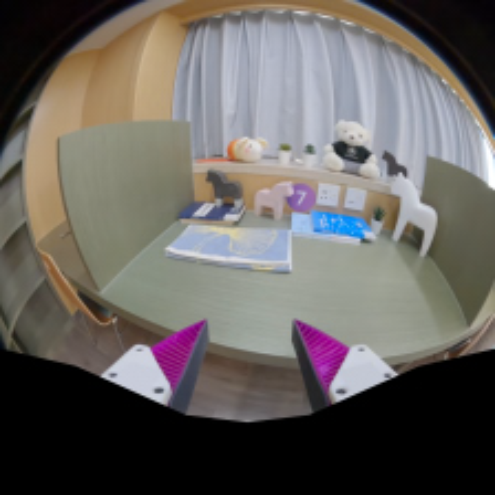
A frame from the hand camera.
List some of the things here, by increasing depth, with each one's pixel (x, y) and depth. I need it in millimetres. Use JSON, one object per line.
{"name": "bright blue book", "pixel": [257, 248], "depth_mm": 532}
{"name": "black horse figurine", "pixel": [394, 166], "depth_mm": 605}
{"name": "small potted plant", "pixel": [378, 215], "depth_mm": 628}
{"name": "white teddy bear", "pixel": [350, 153], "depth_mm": 653}
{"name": "bright blue book", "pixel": [323, 222], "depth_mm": 658}
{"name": "pink horse figurine", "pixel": [275, 199], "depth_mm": 692}
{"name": "small potted plant", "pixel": [310, 151], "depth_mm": 713}
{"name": "black horse figurine", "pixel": [224, 188], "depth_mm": 717}
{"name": "dark blue book", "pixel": [199, 211], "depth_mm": 727}
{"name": "orange and white plush toy", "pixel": [244, 149], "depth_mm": 728}
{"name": "purple round sign", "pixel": [303, 197], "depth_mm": 730}
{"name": "small potted plant", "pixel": [283, 151], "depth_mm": 777}

